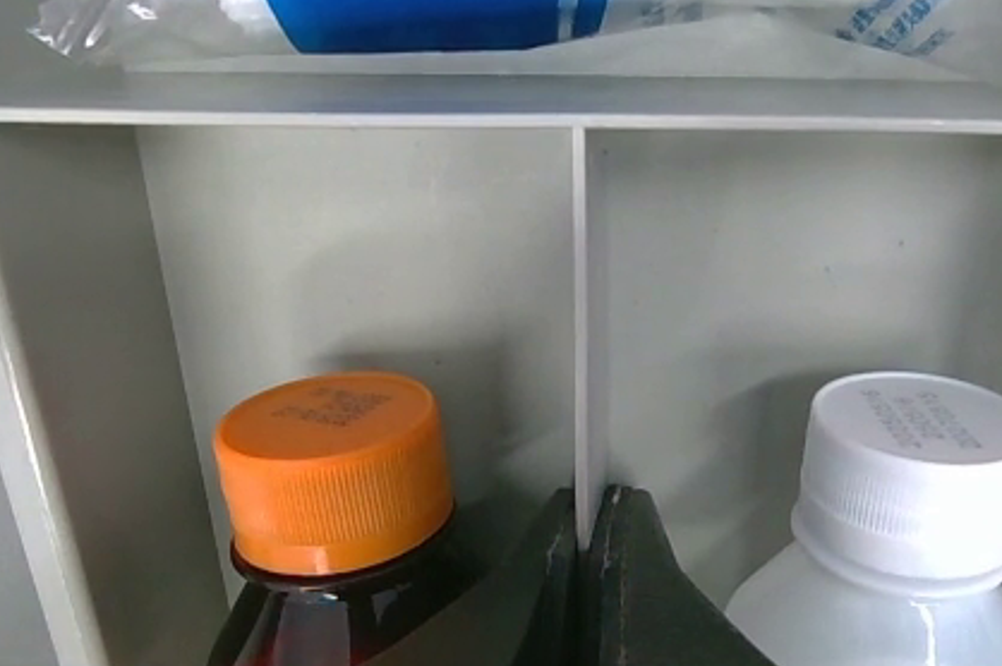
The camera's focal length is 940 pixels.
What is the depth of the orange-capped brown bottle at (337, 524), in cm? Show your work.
True size ≈ 3.5 cm
Endpoints: (233, 524), (454, 524)
Size in pixels = 454 - 233 = 221 px
Distance from the camera = focal length · true size / size in pixels = 940 · 3.5 / 221 = 14.9 cm
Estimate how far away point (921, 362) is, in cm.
18.7
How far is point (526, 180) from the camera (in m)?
0.171
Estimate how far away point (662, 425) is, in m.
0.191
